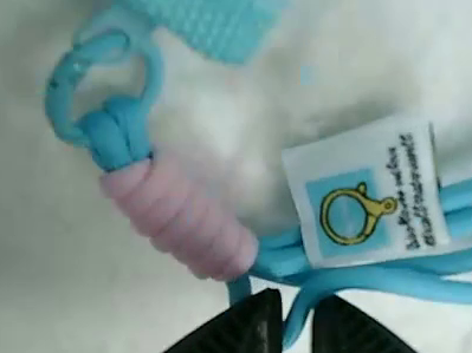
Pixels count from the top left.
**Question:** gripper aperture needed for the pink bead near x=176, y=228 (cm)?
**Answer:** 2.0 centimetres wide.

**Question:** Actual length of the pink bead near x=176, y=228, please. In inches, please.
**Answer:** Looks like 1.6 inches.

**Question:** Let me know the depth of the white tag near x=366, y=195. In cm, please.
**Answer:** Around 14.0 centimetres.

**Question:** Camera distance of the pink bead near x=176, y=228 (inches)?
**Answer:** The pink bead near x=176, y=228 sits about 5.4 inches away.

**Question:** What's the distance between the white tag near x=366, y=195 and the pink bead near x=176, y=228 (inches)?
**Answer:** About 2.0 inches, straight-line.

